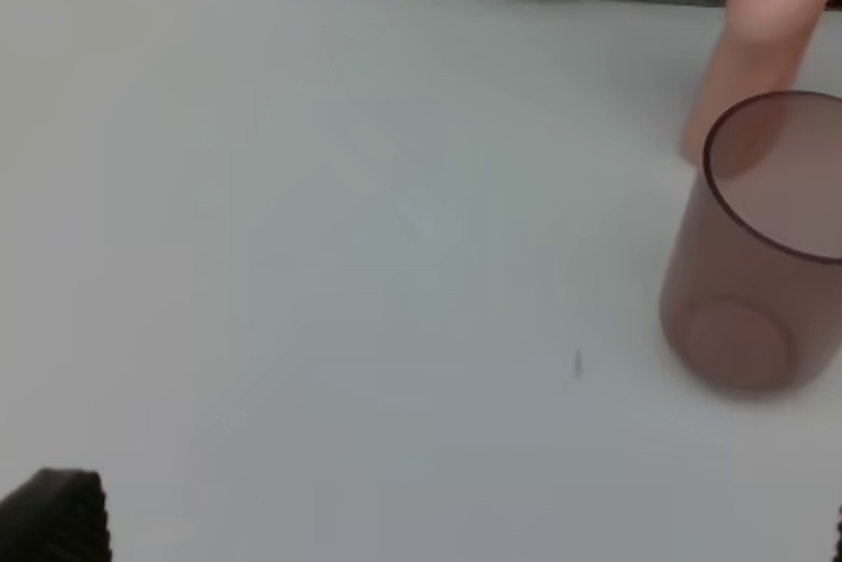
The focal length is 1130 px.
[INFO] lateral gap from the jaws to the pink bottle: right: 11.4 centimeters
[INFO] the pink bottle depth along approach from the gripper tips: 30.2 centimeters
